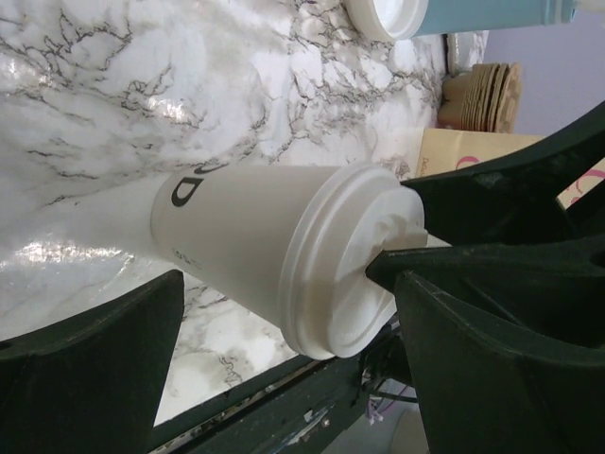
pixel (510, 362) distance to camera (cm)	6.5
pixel (179, 423) distance to camera (cm)	25.8
pixel (219, 433) distance to camera (cm)	29.6
